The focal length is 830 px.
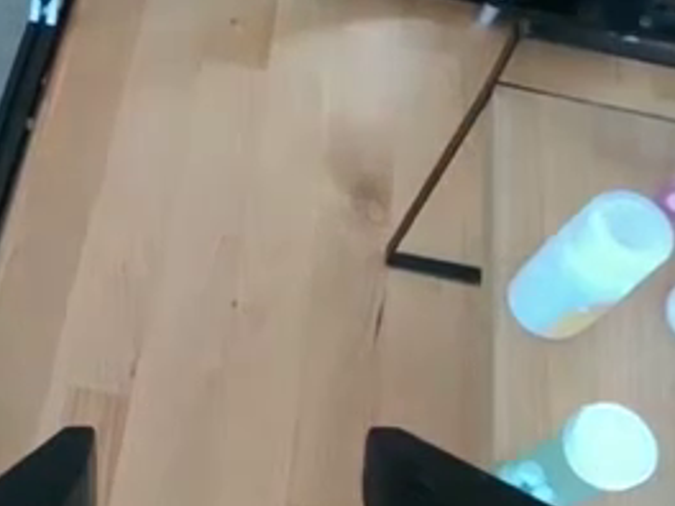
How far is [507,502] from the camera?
85 mm

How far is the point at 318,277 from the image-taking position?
0.522m

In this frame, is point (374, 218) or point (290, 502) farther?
point (374, 218)

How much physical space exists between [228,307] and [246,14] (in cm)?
24.3

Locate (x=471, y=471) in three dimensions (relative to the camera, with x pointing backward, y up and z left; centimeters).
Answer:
(-9.2, -2.3, -1.4)

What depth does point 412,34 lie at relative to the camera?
0.651 meters

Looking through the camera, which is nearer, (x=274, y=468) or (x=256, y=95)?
(x=274, y=468)

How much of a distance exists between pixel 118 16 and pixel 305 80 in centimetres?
14.1

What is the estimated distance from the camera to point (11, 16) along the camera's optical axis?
160.6 centimetres

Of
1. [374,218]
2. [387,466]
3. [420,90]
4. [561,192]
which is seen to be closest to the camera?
[387,466]

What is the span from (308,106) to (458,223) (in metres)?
0.129

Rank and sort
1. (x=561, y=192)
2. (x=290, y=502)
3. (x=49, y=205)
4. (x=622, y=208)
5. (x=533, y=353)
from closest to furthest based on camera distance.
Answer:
(x=622, y=208) → (x=533, y=353) → (x=561, y=192) → (x=290, y=502) → (x=49, y=205)

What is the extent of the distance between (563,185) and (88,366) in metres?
0.258

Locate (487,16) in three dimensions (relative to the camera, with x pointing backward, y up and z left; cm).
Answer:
(-66.7, 17.2, -10.4)

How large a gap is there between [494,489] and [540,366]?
0.905 feet

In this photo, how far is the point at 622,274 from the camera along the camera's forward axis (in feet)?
1.055

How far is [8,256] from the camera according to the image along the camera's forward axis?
472mm

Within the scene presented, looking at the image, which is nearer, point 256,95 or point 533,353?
point 533,353

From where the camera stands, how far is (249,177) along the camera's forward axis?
0.547 m

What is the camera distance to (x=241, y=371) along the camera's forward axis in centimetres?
47.5

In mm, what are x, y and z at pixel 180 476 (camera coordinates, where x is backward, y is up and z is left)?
(-433, -120, 84)

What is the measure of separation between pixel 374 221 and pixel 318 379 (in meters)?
0.120

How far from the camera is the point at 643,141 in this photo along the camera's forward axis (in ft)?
1.433
